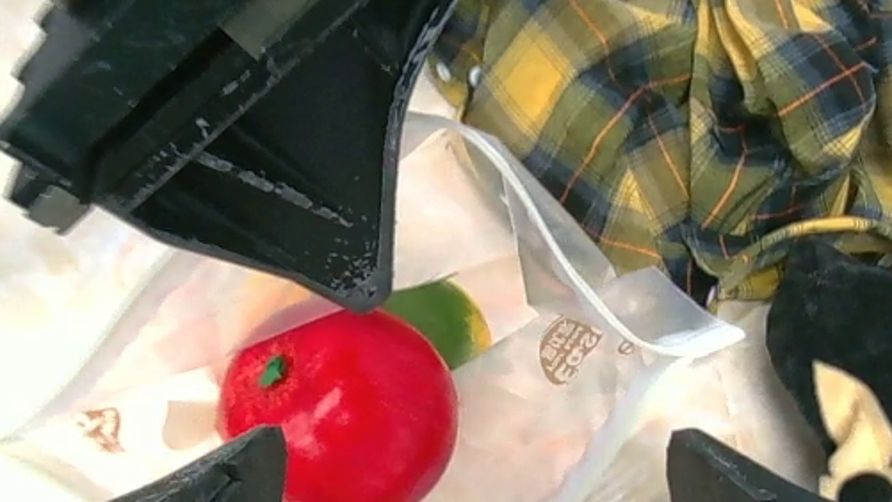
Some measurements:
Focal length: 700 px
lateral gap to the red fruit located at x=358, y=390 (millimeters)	left: 38
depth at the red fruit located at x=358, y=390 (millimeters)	217
